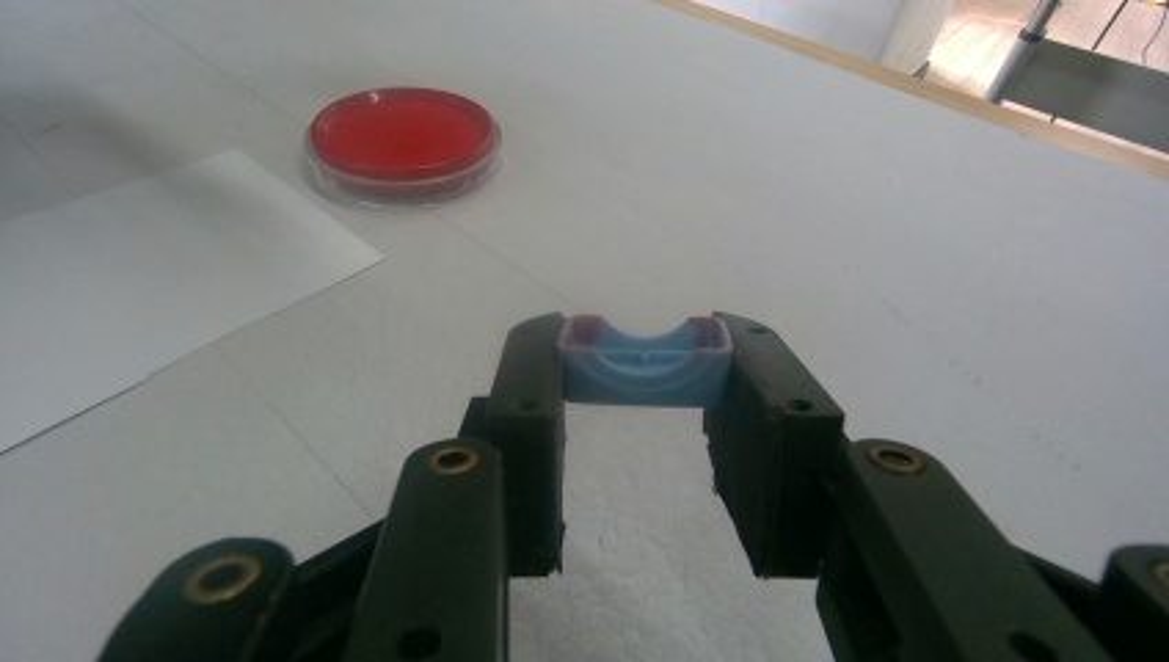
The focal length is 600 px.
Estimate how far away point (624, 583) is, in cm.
13.9
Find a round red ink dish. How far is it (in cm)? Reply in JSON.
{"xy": [401, 142], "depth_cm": 24.7}
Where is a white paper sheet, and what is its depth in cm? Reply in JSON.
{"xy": [153, 266], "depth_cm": 20.0}
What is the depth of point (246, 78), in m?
0.30
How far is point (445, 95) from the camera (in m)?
0.27
